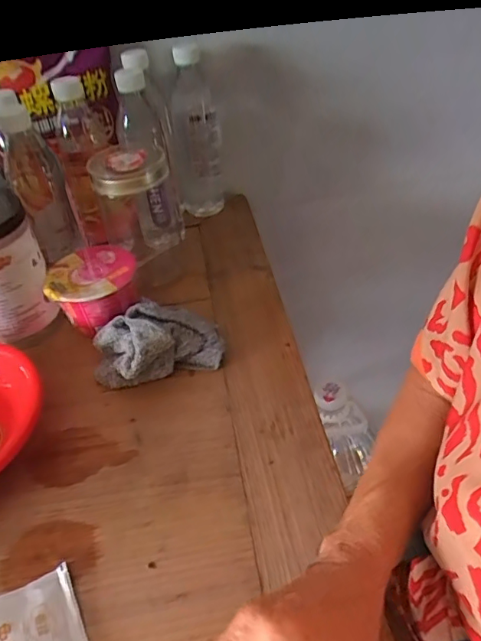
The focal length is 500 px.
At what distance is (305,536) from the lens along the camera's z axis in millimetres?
388

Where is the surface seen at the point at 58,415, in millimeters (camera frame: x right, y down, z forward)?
(-177, 93, 492)

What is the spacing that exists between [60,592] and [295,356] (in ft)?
0.980

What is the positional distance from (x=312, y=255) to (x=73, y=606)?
28.59 inches

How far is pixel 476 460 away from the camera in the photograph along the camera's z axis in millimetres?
278

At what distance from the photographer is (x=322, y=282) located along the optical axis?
1.006m

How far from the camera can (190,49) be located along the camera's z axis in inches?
24.21

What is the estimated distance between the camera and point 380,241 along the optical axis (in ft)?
3.412

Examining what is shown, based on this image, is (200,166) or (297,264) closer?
(200,166)

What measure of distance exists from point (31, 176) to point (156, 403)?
32.1 cm

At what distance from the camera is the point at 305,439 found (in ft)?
1.492

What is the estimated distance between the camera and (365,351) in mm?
1131

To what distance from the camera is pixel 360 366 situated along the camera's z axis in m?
1.139

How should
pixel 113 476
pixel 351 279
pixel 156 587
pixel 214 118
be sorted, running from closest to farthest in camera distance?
pixel 156 587 → pixel 113 476 → pixel 214 118 → pixel 351 279

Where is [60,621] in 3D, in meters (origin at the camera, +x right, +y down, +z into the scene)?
(-0.125, 0.209, 0.350)

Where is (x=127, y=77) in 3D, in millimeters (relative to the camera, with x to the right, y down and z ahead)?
(-126, -271, 562)

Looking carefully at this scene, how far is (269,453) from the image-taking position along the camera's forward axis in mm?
444

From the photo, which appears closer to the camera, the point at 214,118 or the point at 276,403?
the point at 276,403

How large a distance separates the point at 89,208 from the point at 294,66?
459mm

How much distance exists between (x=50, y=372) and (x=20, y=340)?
0.063 meters

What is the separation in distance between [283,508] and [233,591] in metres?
0.073

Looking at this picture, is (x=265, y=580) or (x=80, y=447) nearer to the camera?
(x=265, y=580)

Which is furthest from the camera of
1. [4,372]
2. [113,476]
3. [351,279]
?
[351,279]
